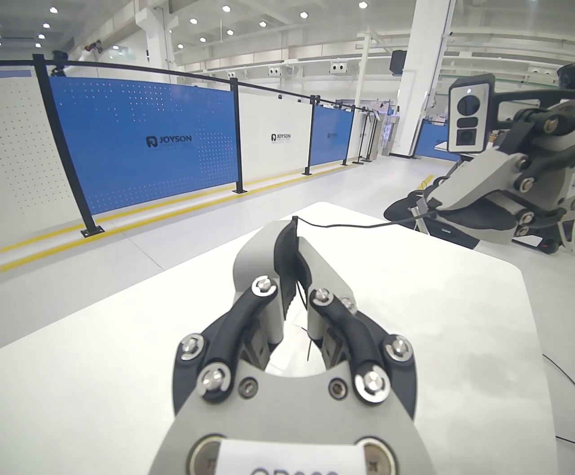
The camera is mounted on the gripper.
How far is it from the spot at pixel 193,284 over to the spot at pixel 307,355 (metres)? Just the number.
=> 0.23
distance from camera to the spot at pixel 246,155 (metres)? Just the number.
=> 2.54
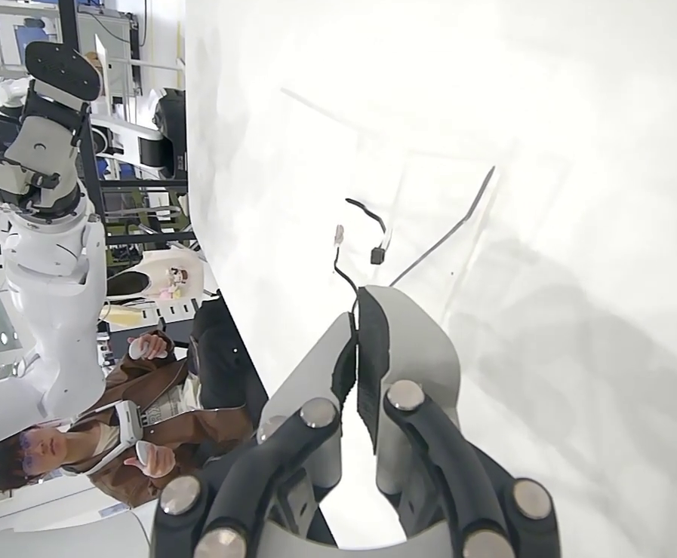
How far is it from the white table at 651,121 over to the spot at pixel 570,279 (metres)? Just the number.
=> 0.05
distance from camera to the white table at 651,121 (metres)? Just the number.
=> 0.08
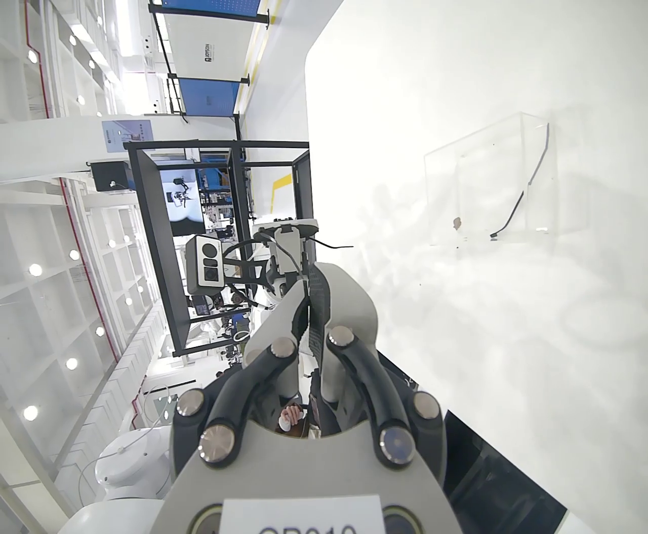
How far is it from the spot at pixel 503,505 over to the strap at 336,247 (metres)? Just the number.
=> 0.69
distance from camera to the strap at 336,247 (metres)? Just the number.
=> 0.56
